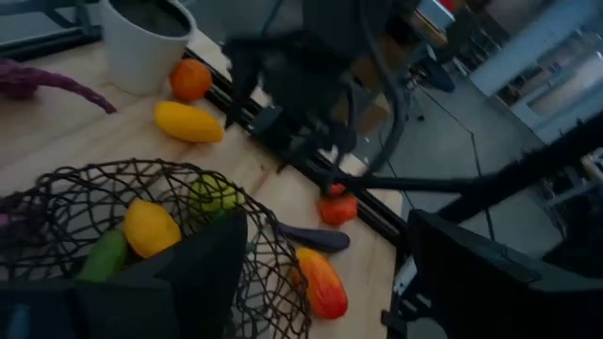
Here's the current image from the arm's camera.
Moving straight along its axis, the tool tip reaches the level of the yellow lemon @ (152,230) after 8.1 inches.
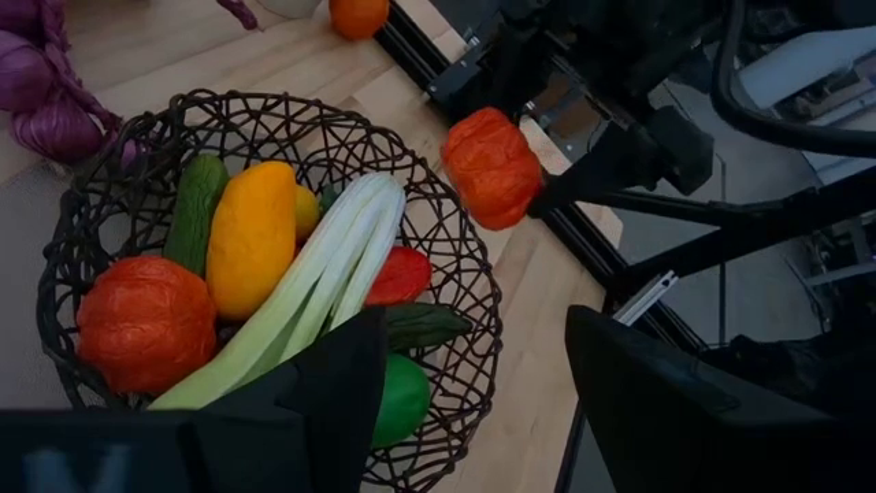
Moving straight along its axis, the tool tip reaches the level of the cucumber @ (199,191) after 8.6 inches.
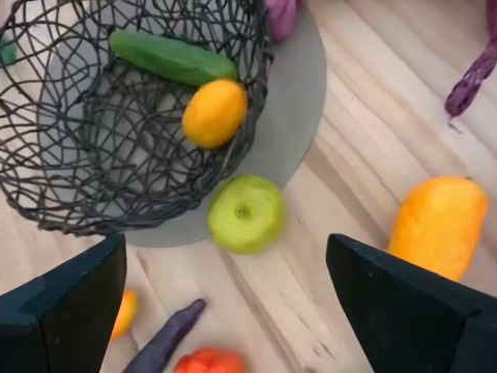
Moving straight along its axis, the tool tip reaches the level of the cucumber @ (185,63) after 11.6 inches.
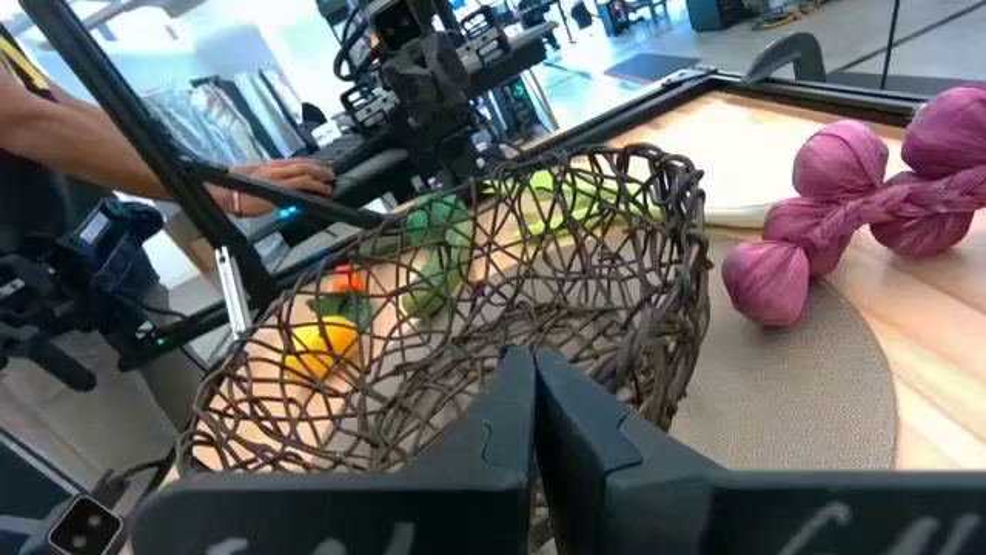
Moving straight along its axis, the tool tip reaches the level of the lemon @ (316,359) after 12.7 inches.
